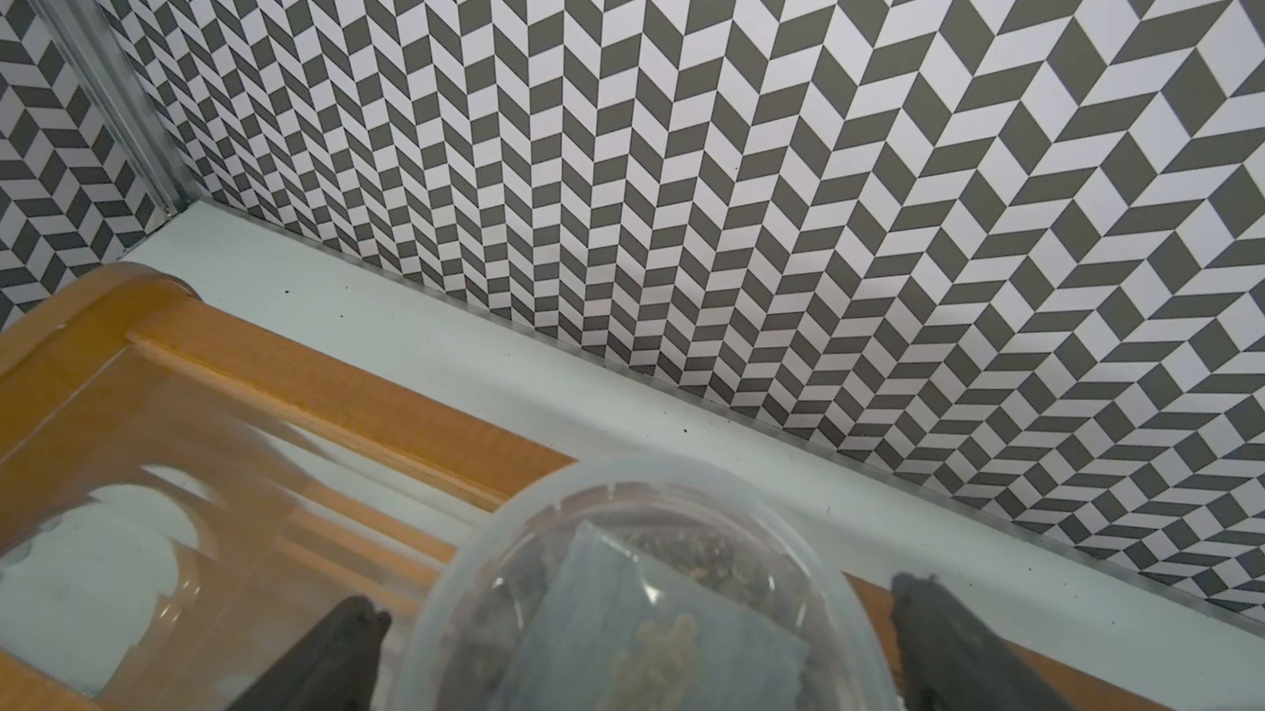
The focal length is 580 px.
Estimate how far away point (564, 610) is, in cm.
8.5
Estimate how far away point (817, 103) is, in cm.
31.5
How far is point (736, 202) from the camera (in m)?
0.375
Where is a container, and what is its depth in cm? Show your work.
Pixel: (702, 656)
Edge pixels: (419, 616), (865, 616)
Span in pixels = 865 - 419 = 446 px
True span: about 6.4 cm
Distance from the camera = focal length * true span / span in pixels = 580 * 6.4 / 446 = 8.3 cm
